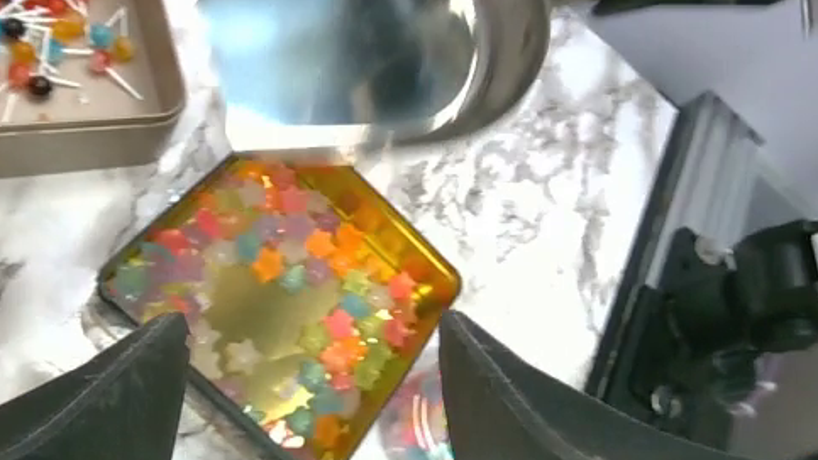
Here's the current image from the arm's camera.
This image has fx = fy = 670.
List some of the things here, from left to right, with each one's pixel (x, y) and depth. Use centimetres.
star-shaped gummy candy: [243, 357], 40.6 cm
star-shaped gummy candy: [253, 195], 44.1 cm
star-shaped gummy candy: [268, 266], 43.3 cm
star-shaped gummy candy: [292, 200], 45.4 cm
green candy: [293, 278], 43.9 cm
green candy: [302, 421], 40.8 cm
green candy: [310, 376], 42.1 cm
green candy: [314, 337], 43.1 cm
star-shaped gummy candy: [319, 244], 45.3 cm
star-shaped gummy candy: [339, 325], 44.0 cm
green candy: [356, 281], 45.7 cm
green candy: [371, 327], 45.0 cm
star-shaped gummy candy: [397, 332], 45.6 cm
star-shaped gummy candy: [402, 286], 47.0 cm

